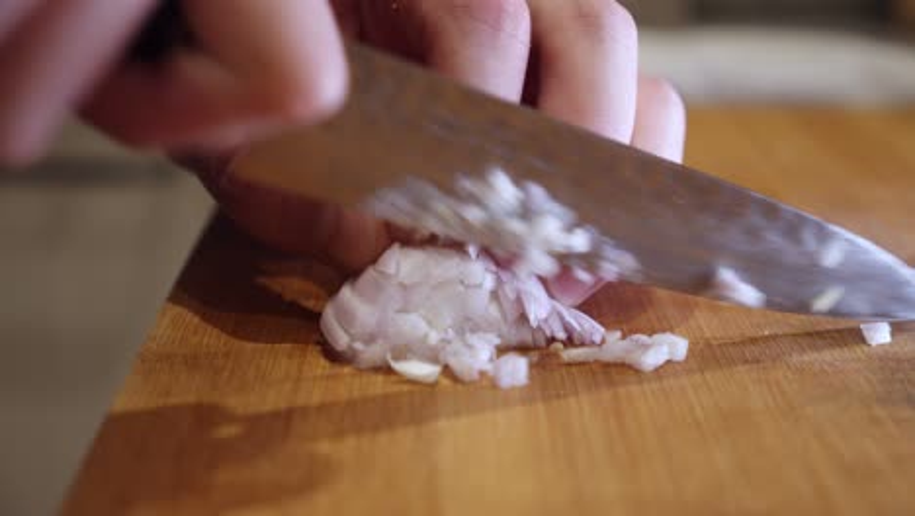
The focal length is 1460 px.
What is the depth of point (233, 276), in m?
0.341
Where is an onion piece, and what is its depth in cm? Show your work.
Pixel: (415, 370)
Edges: (388, 362), (440, 374)
Span in the image = √((440 - 388)² + (374 - 362)²) = 53 px
Real span ≈ 1.1 cm
Depth = focal length · real span / span in the image = 1460 · 1.1 / 53 = 30.3 cm
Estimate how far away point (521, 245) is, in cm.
29.9
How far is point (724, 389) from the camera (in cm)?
29.7
